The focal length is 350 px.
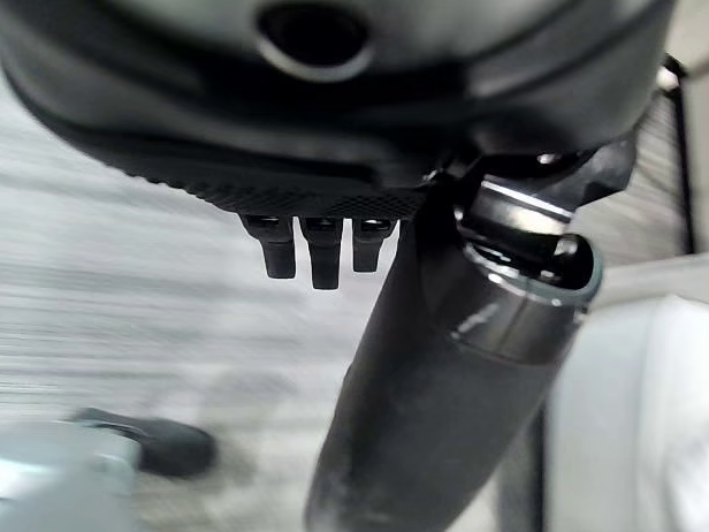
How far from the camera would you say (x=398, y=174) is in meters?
0.07

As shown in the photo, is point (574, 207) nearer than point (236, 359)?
Yes

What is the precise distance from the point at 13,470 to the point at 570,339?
0.37 metres

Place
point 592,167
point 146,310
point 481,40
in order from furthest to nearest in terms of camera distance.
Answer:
1. point 146,310
2. point 592,167
3. point 481,40

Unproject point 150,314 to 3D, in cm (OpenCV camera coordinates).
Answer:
(-29.5, 7.2, 51.5)

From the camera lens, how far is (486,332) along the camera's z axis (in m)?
0.07

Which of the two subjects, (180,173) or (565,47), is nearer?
(565,47)

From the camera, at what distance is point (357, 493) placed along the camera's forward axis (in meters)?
0.09

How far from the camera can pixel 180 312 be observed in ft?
1.73

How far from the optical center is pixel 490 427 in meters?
0.07

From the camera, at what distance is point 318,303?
591 mm

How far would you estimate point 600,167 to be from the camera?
6.6 cm

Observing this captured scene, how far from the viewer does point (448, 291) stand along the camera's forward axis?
0.223 feet

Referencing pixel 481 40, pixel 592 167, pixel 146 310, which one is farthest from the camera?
pixel 146 310

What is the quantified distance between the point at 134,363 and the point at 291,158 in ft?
1.82

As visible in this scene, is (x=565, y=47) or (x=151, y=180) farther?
(x=151, y=180)

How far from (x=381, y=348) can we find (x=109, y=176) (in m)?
0.58

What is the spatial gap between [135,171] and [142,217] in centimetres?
53.3

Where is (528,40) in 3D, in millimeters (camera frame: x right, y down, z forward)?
(23, -29, 46)

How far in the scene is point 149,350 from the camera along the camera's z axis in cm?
50.9

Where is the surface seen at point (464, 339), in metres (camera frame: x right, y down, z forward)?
(0.022, 0.014, 0.067)
